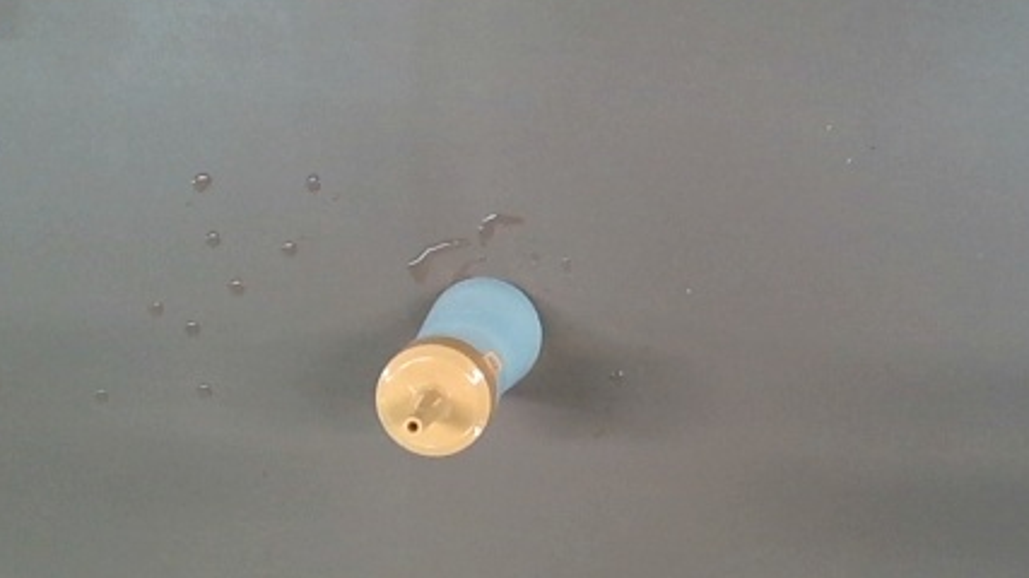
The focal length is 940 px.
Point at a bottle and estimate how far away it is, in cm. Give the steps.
Location: (475, 345)
Endpoints: (418, 335), (499, 396)
Apparent size = √((499 − 418)² + (396 − 335)²) = 101 px
Real size ≈ 4.9 cm
Depth = focal length × real size ÷ apparent size = 940 × 4.9 ÷ 101 = 45.6 cm
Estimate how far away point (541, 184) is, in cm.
56.9
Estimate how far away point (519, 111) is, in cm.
56.4
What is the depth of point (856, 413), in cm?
58.2
